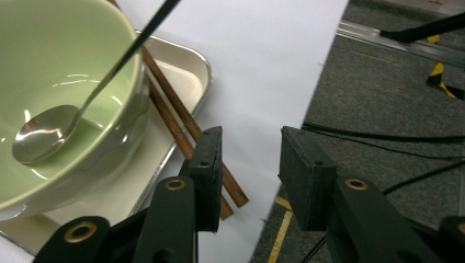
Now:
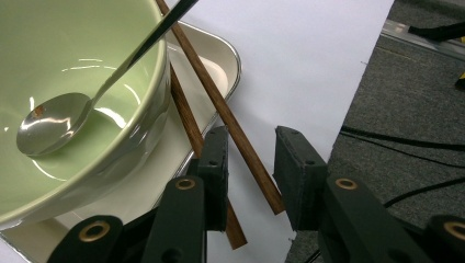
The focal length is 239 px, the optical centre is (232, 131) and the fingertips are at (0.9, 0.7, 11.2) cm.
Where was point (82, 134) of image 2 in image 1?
[72, 141]
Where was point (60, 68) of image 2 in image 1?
[51, 84]
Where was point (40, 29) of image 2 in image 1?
[32, 50]
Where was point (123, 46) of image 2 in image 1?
[105, 62]
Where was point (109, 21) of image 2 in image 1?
[92, 40]
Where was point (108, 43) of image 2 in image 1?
[92, 59]
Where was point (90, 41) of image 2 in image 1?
[77, 58]
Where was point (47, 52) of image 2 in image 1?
[39, 70]
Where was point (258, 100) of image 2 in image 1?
[229, 101]
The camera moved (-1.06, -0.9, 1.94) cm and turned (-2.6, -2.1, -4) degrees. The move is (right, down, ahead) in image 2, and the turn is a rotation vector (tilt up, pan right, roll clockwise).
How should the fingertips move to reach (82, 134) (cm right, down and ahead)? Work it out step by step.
In image 1: (72, 141)
Lens distortion: small
With the camera's turn undone = (72, 141) rotated by (2.6, 2.1, 4) degrees = (84, 119)
Disparity in y = 119 − 134 = -15 px
Pixels from centre = 119 − 131 = -12 px
Depth = (focal length × move down − pixels from centre × move ahead) ÷ disparity = (239 × (-0.9) − (-12) × 1.94) ÷ (-15) = (-215.1 − (-23.28)) ÷ (-15) = -191.82 ÷ (-15) = 12.8 cm
Right of the camera = (x − centre x) × depth ÷ focal length = (82 − 232) × 12.8 ÷ 239 = -8.0 cm
Down from the camera = (y − centre y) × depth ÷ focal length = (134 − 131) × 12.8 ÷ 239 = 0.2 cm
From the fingertips = (right, down, depth) − fingertips = (-8.0, 0.2, 12.8) − (0.9, 0.7, 11.2) = (-8.9, -0.5, 1.6) cm
If I closed now, would that point be between the fingertips? no
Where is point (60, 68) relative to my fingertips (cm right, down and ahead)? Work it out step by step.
In image 1: (51, 84)
Lens distortion: small
With the camera's turn undone = (51, 84) rotated by (2.6, 2.1, 4) degrees = (67, 62)
Disparity in x = 67 − 60 = 7 px, too small to triangulate
Estimated depth ≈ 14.1 cm
Right of the camera = (x − centre x) × depth ÷ focal length = (60 − 232) × 14.1 ÷ 239 = -10.1 cm
Down from the camera = (y − centre y) × depth ÷ focal length = (68 − 131) × 14.1 ÷ 239 = -3.7 cm
From the fingertips = (right, down, depth) − fingertips = (-10.1, -3.7, 14.1) − (0.9, 0.7, 11.2) = (-11.0, -4.4, 2.9) cm
If I closed now, would that point be between the fingertips? no
